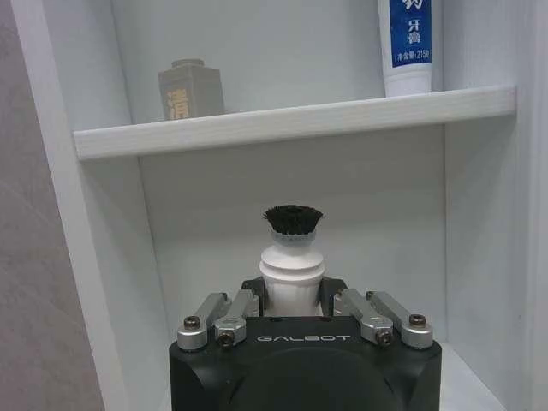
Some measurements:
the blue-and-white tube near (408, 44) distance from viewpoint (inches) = 8.9
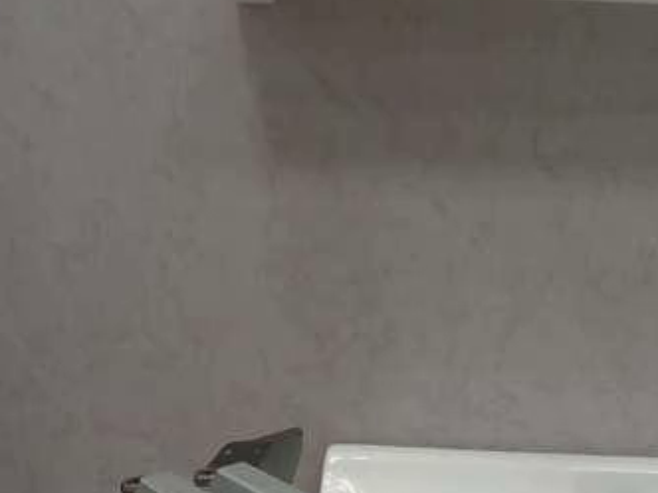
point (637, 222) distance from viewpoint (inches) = 23.4
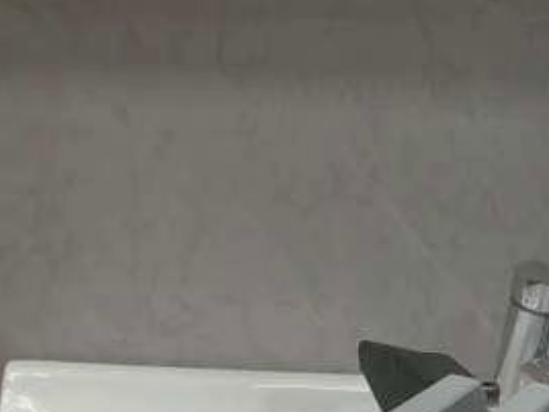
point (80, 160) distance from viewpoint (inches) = 24.3
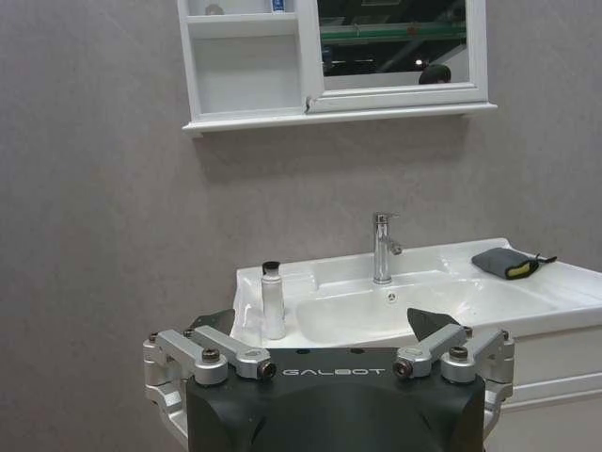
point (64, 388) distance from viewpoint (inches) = 39.6
